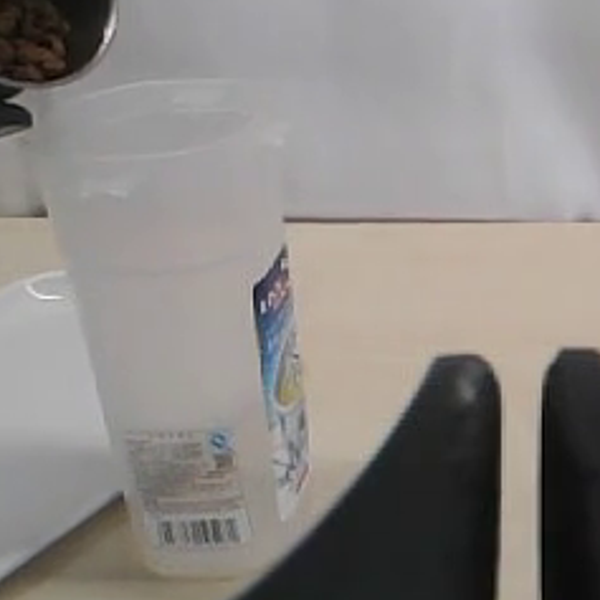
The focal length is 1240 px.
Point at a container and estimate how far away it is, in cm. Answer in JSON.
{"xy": [163, 175], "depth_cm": 38.1}
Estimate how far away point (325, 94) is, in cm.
71.7
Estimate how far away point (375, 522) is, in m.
0.084
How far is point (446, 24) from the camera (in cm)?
68.8
